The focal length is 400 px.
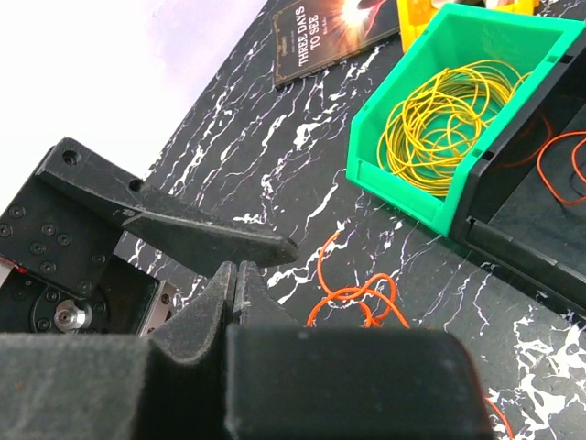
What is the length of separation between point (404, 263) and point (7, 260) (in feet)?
1.058

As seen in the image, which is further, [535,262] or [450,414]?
[535,262]

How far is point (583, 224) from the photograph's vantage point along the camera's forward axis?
327 millimetres

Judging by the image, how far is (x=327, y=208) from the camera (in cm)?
45.5

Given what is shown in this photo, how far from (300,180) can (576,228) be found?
274 mm

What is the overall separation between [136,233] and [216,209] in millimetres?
357

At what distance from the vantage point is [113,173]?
18.2 cm

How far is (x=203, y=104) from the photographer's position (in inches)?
25.98

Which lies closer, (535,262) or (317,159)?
(535,262)

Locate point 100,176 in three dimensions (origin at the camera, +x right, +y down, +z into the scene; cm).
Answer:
(-9.0, -2.0, 17.8)

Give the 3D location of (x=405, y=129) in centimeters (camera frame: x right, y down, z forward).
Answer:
(10.5, -8.5, 38.5)

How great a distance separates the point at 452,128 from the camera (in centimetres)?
39.3

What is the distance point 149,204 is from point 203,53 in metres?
0.595

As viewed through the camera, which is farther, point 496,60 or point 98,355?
point 496,60

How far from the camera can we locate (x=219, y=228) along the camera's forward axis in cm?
17.6

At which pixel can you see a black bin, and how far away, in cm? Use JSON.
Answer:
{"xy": [548, 266], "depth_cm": 29.1}

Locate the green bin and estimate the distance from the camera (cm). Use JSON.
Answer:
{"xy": [396, 183], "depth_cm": 37.3}

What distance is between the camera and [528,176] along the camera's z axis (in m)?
0.360

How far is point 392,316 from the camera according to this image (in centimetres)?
37.2
